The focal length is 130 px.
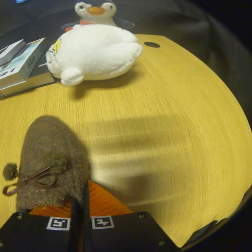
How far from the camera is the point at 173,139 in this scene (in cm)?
20.6

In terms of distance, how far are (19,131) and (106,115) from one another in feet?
0.575

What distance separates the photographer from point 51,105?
0.225 meters

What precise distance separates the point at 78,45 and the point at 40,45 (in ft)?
0.787

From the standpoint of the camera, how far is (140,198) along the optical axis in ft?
0.517

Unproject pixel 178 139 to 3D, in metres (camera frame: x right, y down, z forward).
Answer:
(0.089, 0.023, 0.207)

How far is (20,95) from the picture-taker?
9.37 inches

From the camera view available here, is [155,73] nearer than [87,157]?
No

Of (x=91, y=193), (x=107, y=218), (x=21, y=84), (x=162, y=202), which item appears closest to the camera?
(x=107, y=218)

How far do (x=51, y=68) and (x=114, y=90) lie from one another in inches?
5.49

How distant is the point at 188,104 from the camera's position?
246 millimetres

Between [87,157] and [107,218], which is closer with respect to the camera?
[107,218]

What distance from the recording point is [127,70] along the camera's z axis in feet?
0.703

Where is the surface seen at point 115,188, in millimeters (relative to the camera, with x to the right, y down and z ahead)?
(-9, 97, 163)

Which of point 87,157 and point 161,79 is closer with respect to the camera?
point 87,157

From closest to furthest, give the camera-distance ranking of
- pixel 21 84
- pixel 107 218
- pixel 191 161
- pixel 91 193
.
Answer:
pixel 107 218
pixel 91 193
pixel 191 161
pixel 21 84

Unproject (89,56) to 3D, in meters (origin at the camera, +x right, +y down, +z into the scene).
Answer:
(-0.048, -0.128, 0.178)

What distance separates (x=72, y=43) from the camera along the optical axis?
167 millimetres

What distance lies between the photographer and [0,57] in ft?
0.625

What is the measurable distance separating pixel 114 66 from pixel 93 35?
0.073 m

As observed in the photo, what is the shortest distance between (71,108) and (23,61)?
0.620 feet

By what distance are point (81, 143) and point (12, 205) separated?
18.9cm

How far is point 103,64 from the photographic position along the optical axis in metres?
0.192
